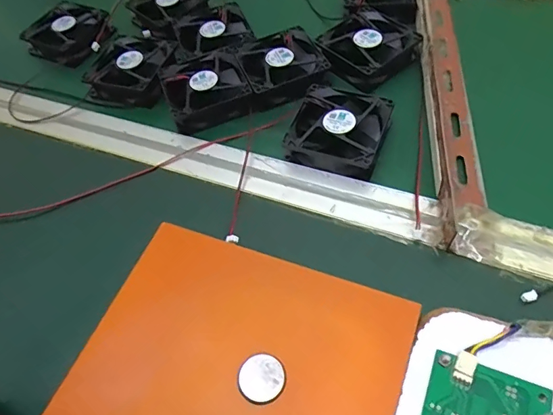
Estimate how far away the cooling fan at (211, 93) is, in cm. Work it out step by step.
Edge pixels: (168, 104), (246, 76)
Actual size ≈ 8.2 cm
Size in pixels = √((246 − 168)² + (104 − 76)²) = 83 px
Focal length ≈ 430 px
Depth = focal length × actual size / size in pixels = 430 × 8.2 / 83 = 42.5 cm
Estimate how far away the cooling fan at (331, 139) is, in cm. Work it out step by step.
Edge pixels: (293, 118), (384, 141)
Actual size ≈ 8.4 cm
Size in pixels = √((384 − 293)² + (141 − 118)²) = 94 px
Depth = focal length × actual size / size in pixels = 430 × 8.4 / 94 = 38.4 cm
